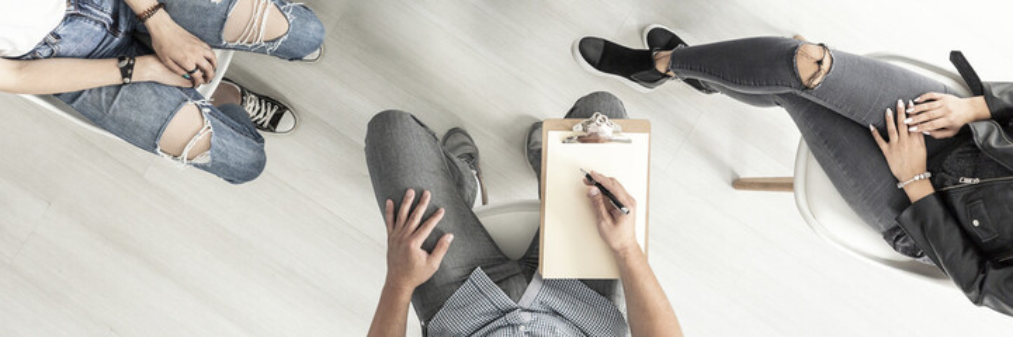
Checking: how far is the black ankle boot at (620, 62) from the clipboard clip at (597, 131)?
Best guess: 0.62 m.

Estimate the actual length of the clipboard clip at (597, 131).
It measures roughly 0.13 m.

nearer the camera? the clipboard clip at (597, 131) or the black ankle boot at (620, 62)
Looks like the clipboard clip.

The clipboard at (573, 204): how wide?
0.22 m wide.

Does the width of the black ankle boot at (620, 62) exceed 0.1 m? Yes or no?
No.

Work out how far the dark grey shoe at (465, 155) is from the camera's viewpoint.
That's 1.91 m.

